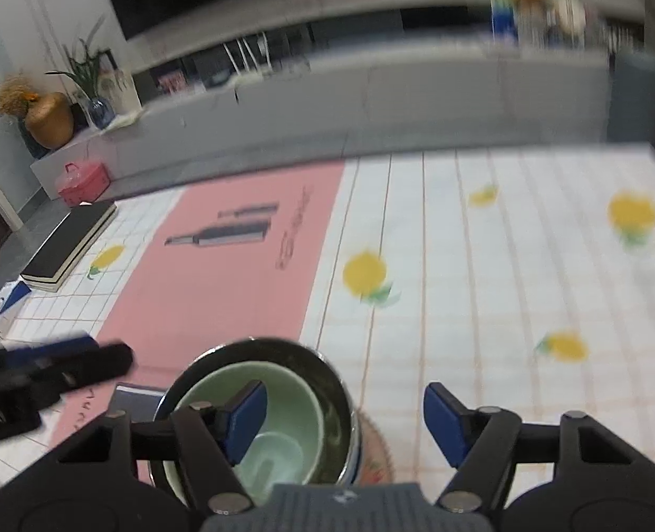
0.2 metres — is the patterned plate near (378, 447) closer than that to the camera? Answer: No.
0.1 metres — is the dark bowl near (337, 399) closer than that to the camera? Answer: No.
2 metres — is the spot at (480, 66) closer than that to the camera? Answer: Yes.
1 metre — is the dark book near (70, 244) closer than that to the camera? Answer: Yes.
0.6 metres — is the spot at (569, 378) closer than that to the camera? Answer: Yes.
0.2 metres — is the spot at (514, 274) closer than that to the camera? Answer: No.
